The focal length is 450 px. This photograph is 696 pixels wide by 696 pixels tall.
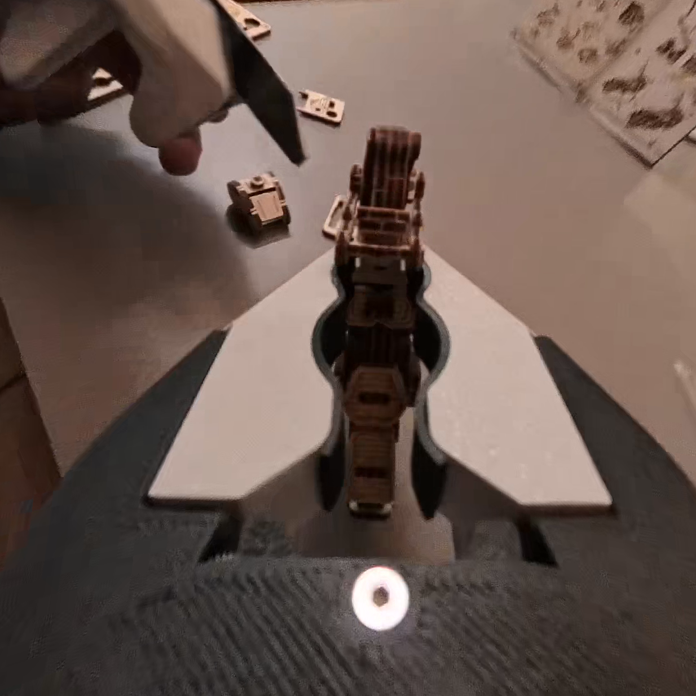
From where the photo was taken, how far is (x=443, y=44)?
0.35 metres

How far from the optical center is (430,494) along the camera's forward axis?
0.08m

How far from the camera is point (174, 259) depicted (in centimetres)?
20.7

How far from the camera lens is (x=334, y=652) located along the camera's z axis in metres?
0.05

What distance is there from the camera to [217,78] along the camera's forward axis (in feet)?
0.35

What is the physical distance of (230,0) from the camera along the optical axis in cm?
30.0

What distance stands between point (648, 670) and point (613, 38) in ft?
1.46

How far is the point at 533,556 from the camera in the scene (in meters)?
0.07

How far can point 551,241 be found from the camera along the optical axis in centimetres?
27.2

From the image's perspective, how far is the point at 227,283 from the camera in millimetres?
208

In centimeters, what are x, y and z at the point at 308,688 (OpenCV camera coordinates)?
(-0.3, 3.2, 4.9)

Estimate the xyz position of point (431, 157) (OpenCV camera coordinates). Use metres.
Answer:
(0.056, -0.128, 0.279)

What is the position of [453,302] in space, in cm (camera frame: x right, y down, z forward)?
(2.5, -1.2, 10.2)
